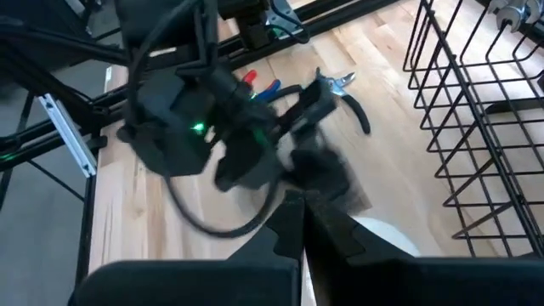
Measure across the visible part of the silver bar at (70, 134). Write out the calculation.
True size ~ 15.2 cm
Edge pixels: (46, 94), (94, 174)
Size in pixels = sqrt((94 - 46)**2 + (174 - 94)**2) = 93 px
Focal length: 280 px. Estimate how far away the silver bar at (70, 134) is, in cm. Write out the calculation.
Depth = focal length * true size / size in pixels = 280 * 15.2 / 93 = 45.8 cm
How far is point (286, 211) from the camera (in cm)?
8.3
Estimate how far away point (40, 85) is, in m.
0.44
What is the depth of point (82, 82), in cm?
202.8
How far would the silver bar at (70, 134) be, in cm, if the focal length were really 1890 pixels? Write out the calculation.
Depth = focal length * true size / size in pixels = 1890 * 15.2 / 93 = 308.9 cm
